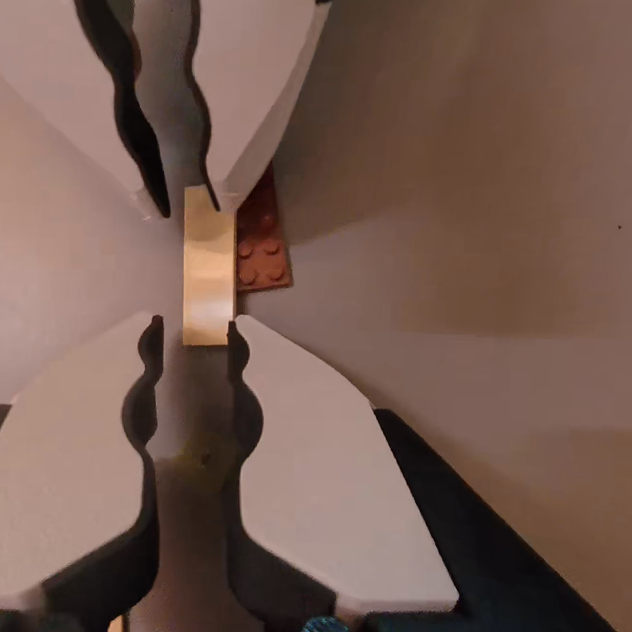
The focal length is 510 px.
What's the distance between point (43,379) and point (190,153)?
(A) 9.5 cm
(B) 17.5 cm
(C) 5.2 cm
A
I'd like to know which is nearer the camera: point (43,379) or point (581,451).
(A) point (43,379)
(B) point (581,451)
A
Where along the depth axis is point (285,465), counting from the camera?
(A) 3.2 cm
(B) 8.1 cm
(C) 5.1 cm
B
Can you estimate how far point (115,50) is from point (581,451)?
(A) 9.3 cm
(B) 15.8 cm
B
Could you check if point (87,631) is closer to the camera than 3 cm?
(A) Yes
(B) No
B
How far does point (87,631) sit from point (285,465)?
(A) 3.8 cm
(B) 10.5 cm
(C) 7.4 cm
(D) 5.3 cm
A
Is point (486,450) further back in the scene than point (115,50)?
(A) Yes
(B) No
A
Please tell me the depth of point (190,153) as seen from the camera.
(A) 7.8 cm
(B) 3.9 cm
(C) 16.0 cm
C
